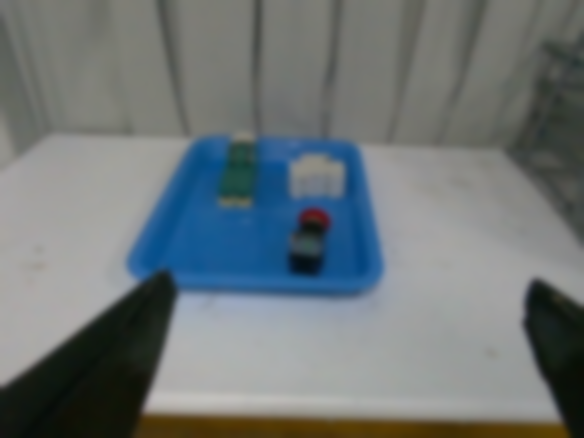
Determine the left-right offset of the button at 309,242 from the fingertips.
left by 0.003 meters
